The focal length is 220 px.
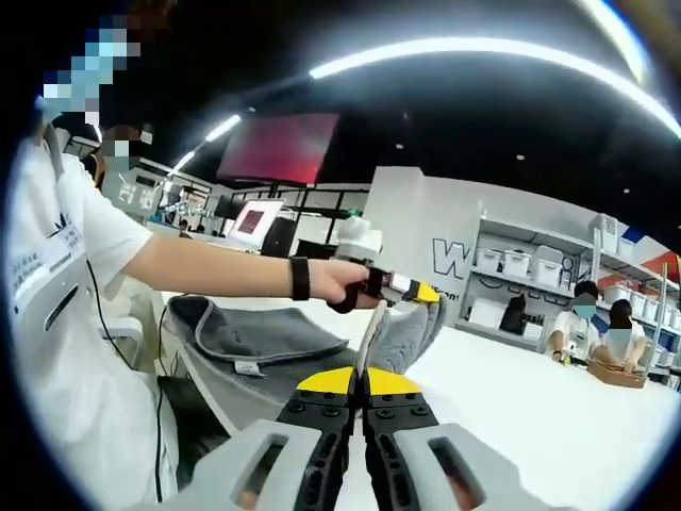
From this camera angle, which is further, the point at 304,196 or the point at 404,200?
the point at 304,196

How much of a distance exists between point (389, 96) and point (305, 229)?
3.400 meters

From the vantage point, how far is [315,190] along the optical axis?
484.2cm

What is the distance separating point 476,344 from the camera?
0.811 m

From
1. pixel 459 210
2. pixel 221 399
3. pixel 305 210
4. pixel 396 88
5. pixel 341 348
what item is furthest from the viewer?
pixel 305 210

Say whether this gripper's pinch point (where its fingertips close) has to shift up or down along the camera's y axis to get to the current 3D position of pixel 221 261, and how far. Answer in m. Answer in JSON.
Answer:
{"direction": "up", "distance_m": 0.062}

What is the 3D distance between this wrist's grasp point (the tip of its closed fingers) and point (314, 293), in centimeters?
19.5

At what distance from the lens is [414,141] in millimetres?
2484

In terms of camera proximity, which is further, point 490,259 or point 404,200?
point 404,200

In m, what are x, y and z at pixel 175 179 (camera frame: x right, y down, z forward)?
(-5.211, -2.558, 4.682)

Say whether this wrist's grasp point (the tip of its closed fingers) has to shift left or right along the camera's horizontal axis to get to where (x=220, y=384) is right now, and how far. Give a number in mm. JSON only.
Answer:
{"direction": "left", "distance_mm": 158}

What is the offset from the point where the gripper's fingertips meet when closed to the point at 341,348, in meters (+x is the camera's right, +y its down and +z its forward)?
(-0.034, 0.108, 0.298)

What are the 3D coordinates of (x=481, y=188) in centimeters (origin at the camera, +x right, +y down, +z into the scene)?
(178.7, -107.4, 261.6)

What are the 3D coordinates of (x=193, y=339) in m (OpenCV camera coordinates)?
(-0.239, 0.109, 0.262)

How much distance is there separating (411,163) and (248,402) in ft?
11.181

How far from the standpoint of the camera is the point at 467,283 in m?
2.067

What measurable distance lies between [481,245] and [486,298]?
0.663m

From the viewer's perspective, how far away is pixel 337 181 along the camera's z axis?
447.6 cm

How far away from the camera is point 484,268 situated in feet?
6.890

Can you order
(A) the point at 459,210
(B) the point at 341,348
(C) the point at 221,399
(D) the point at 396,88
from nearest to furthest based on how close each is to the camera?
(C) the point at 221,399, (B) the point at 341,348, (D) the point at 396,88, (A) the point at 459,210

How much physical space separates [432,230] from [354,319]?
96.97 inches

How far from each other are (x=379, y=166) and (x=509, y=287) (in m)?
2.596

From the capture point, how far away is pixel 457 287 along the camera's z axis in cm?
263.7

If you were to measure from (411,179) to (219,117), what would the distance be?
335.1 cm

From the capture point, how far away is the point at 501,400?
30.6cm

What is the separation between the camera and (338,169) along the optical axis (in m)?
3.927

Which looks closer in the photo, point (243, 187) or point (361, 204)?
point (361, 204)
